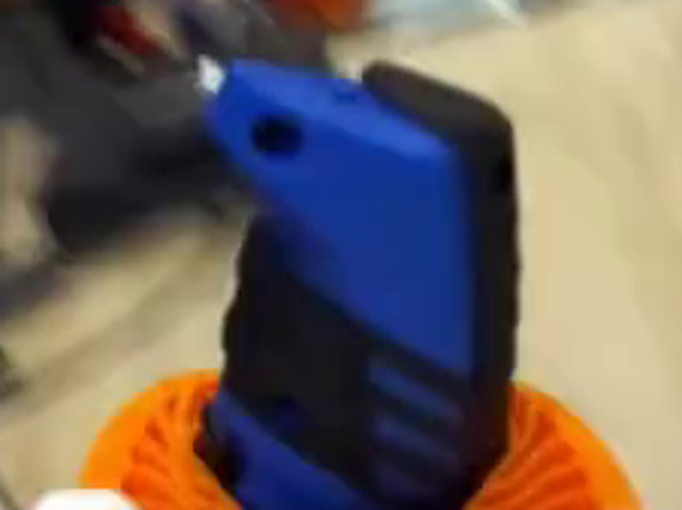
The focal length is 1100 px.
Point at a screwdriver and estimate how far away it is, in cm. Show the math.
Position in the image: (360, 306)
Opposite edges: (220, 394), (509, 402)
Apparent size = √((509 - 220)² + (402 - 394)²) = 289 px
Real size ≈ 4.3 cm
Distance = focal length · real size / apparent size = 1100 · 4.3 / 289 = 16.4 cm
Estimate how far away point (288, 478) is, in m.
0.163
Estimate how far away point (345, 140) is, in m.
0.146
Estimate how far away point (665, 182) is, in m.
0.753
